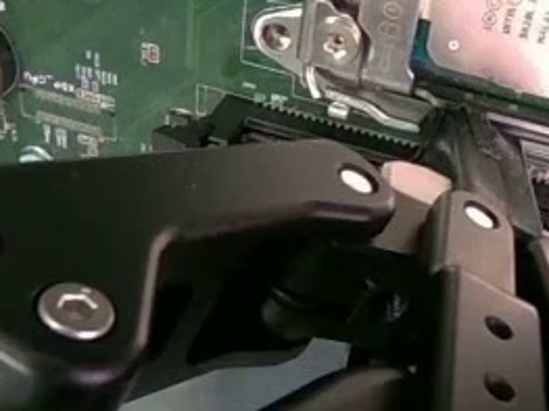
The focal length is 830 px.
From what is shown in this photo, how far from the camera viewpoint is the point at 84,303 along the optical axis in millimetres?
77

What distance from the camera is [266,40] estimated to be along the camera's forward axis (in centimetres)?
15.9

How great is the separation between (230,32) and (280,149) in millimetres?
55

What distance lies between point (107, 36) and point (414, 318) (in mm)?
97

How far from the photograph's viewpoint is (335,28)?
0.15m

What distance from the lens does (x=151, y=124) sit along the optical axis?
181 mm

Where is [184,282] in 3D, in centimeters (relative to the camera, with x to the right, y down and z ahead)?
(-1.0, 0.9, 9.6)

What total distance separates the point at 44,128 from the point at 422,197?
0.10 metres

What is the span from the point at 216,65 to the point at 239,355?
2.89 inches

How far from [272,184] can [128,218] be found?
2.2cm

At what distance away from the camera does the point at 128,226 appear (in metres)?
0.09

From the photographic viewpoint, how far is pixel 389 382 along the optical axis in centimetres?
8.8

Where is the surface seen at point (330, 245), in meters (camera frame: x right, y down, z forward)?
(0.008, 0.005, 0.109)

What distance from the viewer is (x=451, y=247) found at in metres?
0.11

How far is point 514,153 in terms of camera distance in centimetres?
14.8

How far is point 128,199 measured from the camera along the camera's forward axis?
9.2 centimetres

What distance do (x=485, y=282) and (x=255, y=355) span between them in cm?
3.3

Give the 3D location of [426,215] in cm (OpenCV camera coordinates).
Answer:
(2.3, 0.2, 12.1)
